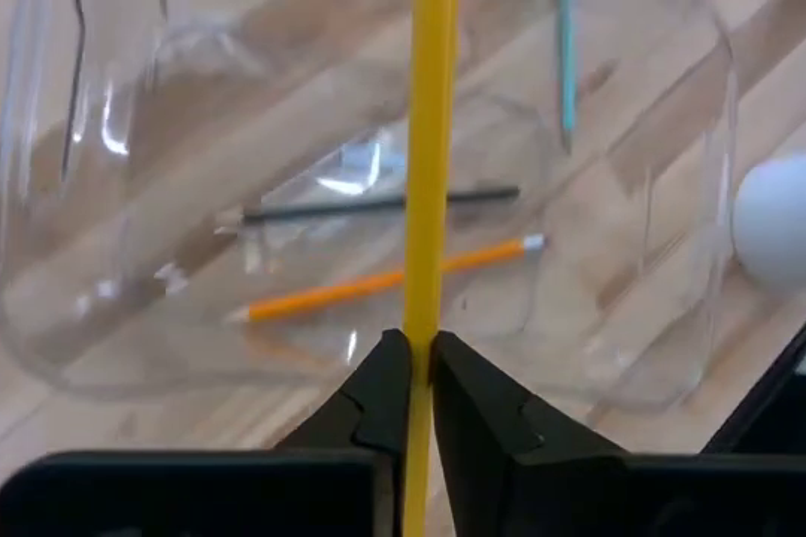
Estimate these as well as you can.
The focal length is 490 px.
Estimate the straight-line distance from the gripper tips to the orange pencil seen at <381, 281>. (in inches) 6.3 inches
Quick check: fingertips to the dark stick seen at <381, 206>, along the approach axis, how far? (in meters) 0.167 meters
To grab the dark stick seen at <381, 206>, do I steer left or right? left
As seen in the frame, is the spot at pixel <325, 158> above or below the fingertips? above
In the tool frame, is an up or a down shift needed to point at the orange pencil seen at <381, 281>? down
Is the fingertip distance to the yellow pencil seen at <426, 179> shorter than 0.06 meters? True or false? true
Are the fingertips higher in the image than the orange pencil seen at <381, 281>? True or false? false
